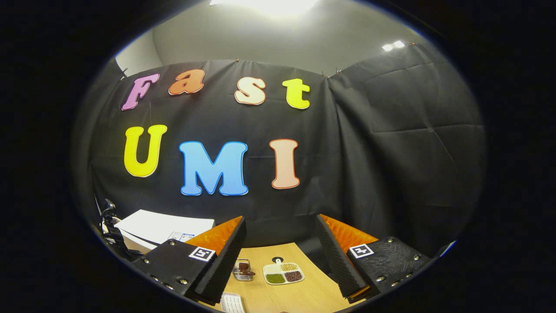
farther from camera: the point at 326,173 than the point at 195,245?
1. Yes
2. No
1
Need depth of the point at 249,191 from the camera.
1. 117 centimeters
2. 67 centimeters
2
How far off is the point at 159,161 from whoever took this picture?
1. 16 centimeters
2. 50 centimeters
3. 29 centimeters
2
